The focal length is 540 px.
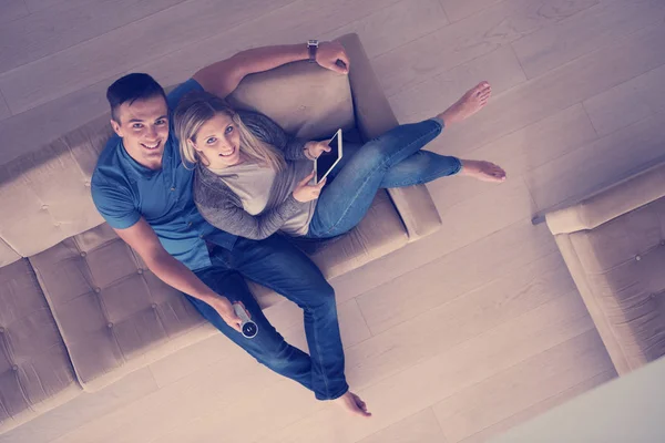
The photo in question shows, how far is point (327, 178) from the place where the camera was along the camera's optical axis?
209 centimetres

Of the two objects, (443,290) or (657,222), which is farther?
(443,290)

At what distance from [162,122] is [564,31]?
1.97 metres

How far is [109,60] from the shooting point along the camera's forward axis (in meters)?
2.56

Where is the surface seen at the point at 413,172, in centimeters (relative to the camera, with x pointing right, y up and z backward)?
(30, 18, -202)

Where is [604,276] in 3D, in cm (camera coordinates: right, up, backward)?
(105, -21, -209)

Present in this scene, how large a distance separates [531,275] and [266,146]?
1.43 metres

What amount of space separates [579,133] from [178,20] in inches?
78.1

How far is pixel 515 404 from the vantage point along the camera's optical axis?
2498 millimetres

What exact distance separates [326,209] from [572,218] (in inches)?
37.7

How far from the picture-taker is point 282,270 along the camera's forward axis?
205cm

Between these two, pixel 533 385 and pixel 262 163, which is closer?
pixel 262 163

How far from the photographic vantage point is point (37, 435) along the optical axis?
2443 mm

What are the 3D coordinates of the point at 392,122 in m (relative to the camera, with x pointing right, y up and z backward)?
(0.23, 0.38, -2.06)

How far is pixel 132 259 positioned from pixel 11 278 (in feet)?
1.55

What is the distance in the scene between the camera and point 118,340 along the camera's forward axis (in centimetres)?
207

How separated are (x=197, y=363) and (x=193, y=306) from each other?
48 cm

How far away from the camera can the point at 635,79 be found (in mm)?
2586

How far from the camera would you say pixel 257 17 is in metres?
2.59

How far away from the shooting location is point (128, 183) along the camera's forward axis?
1859 millimetres
